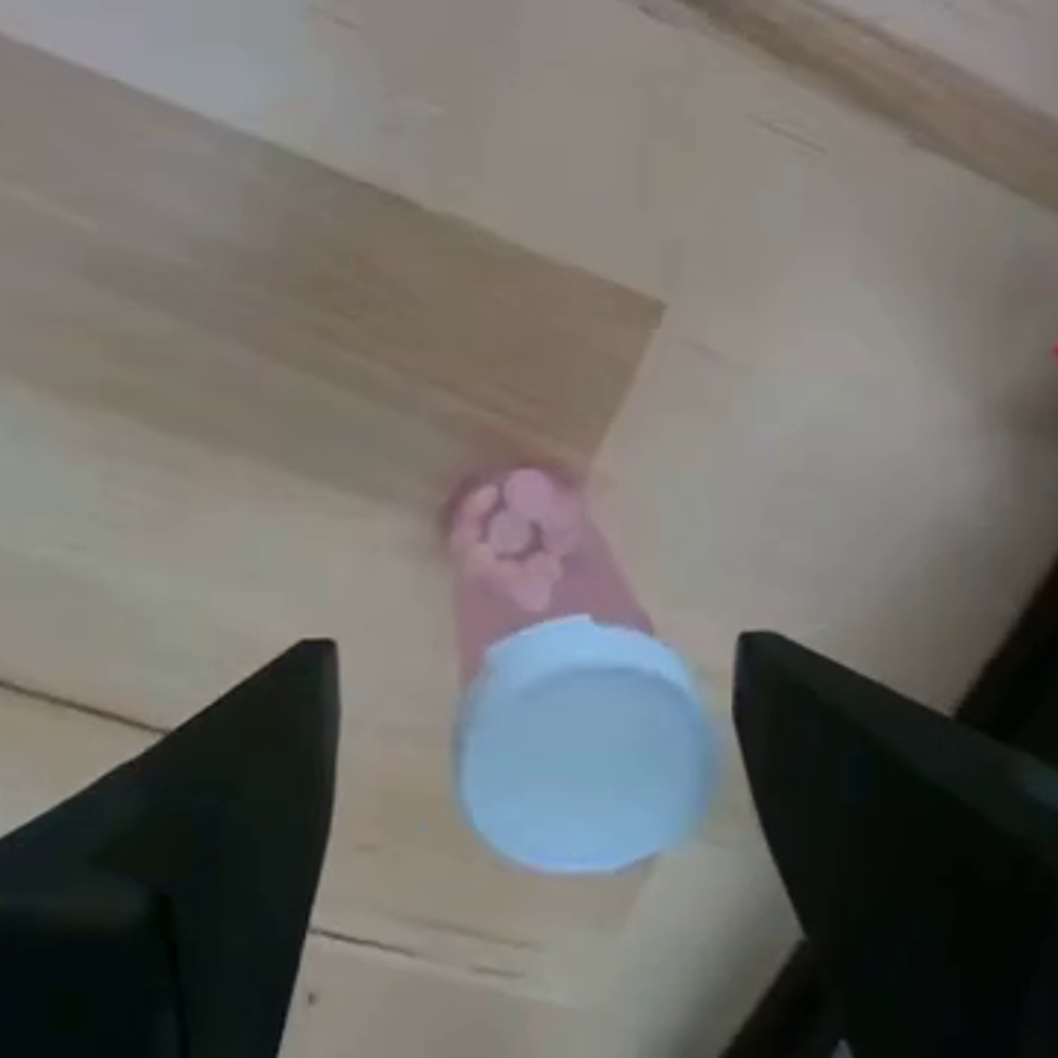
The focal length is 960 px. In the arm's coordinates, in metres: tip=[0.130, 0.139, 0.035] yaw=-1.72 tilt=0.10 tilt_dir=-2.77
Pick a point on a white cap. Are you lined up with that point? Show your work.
White cap: at (556, 706)
Spot straight below the gripper: (557, 684)
Gap right in the picture: about -0.003 m
Gap up in the picture: about 0.009 m (measured parallel to the ground, though from here the point appears below the landing spot)
Picture right, in the arm's axes = (cos(yaw), sin(yaw)) = (cos(-1.72), sin(-1.72)) = (-0.149, -0.989)
Picture up, in the arm's axes = (-sin(yaw), cos(yaw)) = (0.989, -0.149)
Move = gap right * picture right + gap up * picture up = -0.003 * (-0.149, -0.989) + 0.009 * (0.989, -0.149) = (0.009, 0.002) m
Target = tip + move = (0.130, 0.139) + (0.009, 0.002) = (0.139, 0.141) m
Length of the move = sqrt(0.009^2 + 0.002^2) = 0.009 m
Lined up (within 0.02 m)? 0.009 < 0.02, so yes
